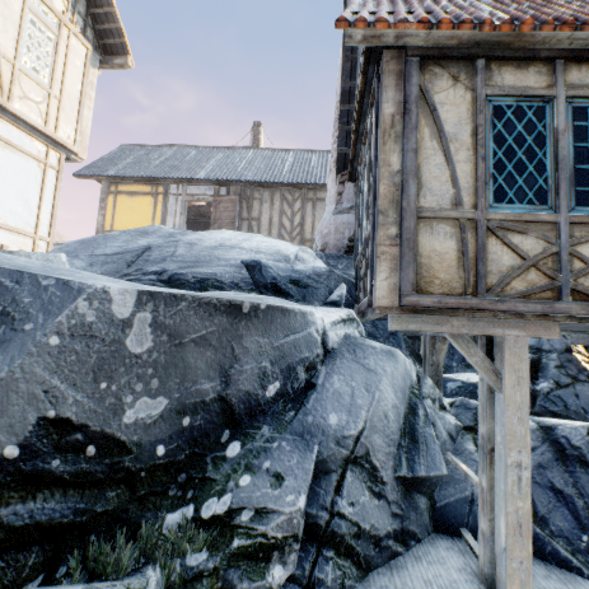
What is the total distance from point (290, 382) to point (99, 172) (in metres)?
16.2

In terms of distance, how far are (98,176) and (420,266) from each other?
16.7 m

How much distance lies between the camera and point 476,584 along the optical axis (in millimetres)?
4662

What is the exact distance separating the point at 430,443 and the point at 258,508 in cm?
278

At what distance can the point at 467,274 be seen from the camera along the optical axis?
426cm

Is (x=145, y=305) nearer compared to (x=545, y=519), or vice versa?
(x=145, y=305)

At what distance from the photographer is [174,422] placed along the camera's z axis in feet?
12.9

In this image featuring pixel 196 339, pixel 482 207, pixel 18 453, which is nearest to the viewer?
pixel 18 453

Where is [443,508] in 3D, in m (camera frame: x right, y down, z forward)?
(2.20, 3.14, 6.03)

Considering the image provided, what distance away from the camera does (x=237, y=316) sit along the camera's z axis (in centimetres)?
426

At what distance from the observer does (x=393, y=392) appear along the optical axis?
218 inches

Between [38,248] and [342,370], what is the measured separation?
27.3 ft

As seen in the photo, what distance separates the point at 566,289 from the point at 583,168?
4.47ft

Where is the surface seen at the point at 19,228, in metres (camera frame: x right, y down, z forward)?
(-6.12, -1.49, 9.25)

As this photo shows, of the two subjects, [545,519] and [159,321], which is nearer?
[159,321]

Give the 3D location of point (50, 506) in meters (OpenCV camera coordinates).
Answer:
(-1.94, 1.69, 3.36)

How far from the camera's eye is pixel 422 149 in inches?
176

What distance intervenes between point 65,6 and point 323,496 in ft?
40.6

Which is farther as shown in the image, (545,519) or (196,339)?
(545,519)

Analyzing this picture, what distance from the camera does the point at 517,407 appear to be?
4.26m

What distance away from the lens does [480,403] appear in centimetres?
493

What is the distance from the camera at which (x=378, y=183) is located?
455cm

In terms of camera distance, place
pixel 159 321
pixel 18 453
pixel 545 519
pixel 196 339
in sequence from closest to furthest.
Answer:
pixel 18 453
pixel 159 321
pixel 196 339
pixel 545 519
